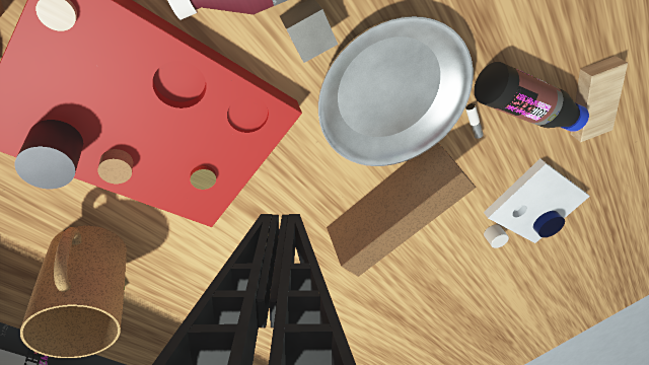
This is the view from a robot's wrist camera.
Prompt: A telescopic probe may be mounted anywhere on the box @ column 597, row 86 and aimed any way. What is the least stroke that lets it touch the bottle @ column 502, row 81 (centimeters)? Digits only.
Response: 0.4

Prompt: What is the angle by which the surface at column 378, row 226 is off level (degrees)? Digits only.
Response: 90

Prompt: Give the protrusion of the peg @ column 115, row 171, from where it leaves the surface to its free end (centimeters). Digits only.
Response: 1.5

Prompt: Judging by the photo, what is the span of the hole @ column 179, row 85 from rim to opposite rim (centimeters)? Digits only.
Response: 4.2

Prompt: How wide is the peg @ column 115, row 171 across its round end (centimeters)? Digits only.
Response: 2.6

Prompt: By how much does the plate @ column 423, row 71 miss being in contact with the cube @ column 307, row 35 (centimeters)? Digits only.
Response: 1.2

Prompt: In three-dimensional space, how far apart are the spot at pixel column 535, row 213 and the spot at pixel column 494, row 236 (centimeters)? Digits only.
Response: 6.6

